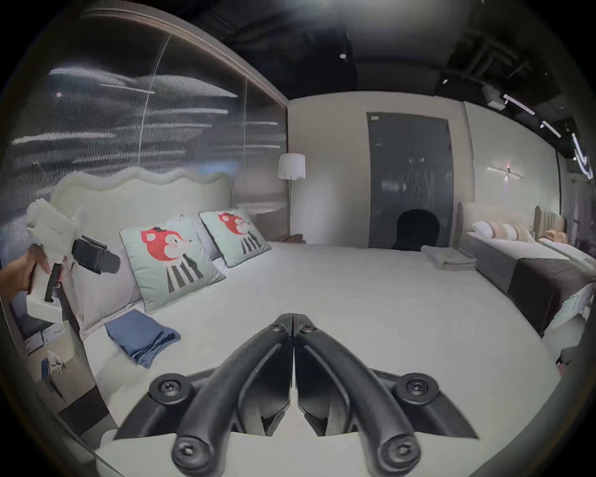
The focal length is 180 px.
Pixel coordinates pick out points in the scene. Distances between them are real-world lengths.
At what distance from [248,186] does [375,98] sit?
8.233ft

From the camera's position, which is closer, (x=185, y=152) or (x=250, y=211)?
(x=185, y=152)

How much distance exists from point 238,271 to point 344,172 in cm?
237.2

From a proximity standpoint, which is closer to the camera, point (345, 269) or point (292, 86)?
point (345, 269)

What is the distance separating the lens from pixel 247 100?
1.694 m

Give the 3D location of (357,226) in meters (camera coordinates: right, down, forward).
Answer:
(0.956, -0.214, 2.755)

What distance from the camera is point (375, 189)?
254.1cm

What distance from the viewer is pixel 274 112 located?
2337 millimetres

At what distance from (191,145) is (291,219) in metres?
2.162

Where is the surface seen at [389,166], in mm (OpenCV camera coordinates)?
(1426, -1128, 2367)

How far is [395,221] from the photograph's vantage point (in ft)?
8.345

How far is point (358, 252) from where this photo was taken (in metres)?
1.172

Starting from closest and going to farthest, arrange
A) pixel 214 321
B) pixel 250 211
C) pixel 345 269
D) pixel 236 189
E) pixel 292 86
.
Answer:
1. pixel 214 321
2. pixel 345 269
3. pixel 236 189
4. pixel 250 211
5. pixel 292 86

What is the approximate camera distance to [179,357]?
0.331 m

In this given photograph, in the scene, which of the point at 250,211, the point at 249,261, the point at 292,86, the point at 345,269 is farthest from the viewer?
the point at 292,86

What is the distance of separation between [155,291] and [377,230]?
2855mm

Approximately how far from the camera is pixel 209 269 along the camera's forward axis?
757mm

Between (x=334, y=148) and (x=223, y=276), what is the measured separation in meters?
2.613

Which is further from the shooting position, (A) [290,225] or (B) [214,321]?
(A) [290,225]

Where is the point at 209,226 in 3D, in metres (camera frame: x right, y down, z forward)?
(-0.548, -0.078, 1.010)

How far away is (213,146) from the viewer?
1.377 metres

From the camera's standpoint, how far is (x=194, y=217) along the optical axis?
1039mm

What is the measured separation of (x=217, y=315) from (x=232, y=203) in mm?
1284
